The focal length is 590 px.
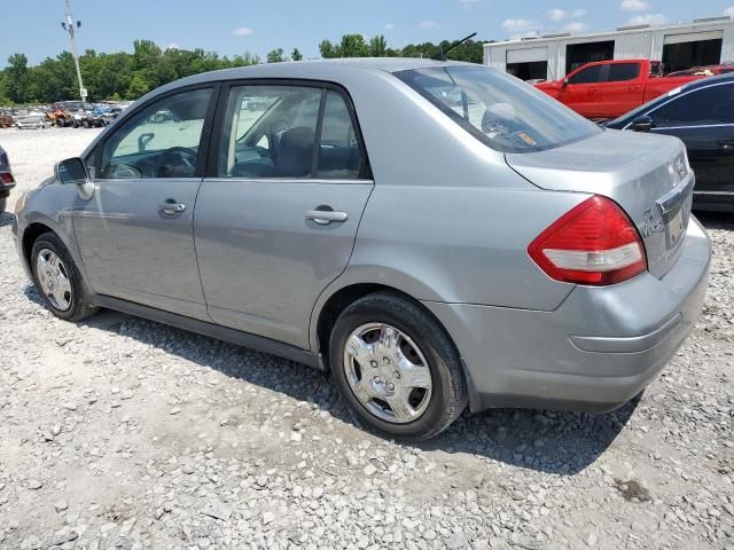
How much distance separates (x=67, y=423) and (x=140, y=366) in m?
0.67

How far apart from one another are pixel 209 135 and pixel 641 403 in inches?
107

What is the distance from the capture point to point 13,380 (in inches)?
148

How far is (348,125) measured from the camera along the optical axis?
9.05 ft

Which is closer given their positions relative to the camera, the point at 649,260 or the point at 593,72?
the point at 649,260

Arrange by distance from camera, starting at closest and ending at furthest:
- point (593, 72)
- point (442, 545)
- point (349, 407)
1. point (442, 545)
2. point (349, 407)
3. point (593, 72)

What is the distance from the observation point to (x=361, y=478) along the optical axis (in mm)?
2646

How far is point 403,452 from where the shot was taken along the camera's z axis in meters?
2.80

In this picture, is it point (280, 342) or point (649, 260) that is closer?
point (649, 260)

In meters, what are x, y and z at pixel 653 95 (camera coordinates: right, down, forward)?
(6.92, -4.34, 14.34)

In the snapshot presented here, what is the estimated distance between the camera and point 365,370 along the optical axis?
2.82 metres

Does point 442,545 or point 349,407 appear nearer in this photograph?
point 442,545

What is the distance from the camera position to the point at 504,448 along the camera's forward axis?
2.79m

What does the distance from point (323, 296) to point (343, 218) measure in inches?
15.9

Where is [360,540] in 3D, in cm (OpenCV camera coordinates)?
(-2, 103, 231)

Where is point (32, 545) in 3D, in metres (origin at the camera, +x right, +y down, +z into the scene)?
(-1.35, 1.09, 2.39)

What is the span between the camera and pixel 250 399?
132 inches

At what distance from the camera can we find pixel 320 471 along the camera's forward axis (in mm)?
2709

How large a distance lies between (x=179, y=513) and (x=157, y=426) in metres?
0.75

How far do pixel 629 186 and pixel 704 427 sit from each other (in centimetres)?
138

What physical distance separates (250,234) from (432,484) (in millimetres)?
1481

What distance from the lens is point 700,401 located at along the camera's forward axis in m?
3.04

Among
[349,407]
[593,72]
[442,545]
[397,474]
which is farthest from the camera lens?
[593,72]
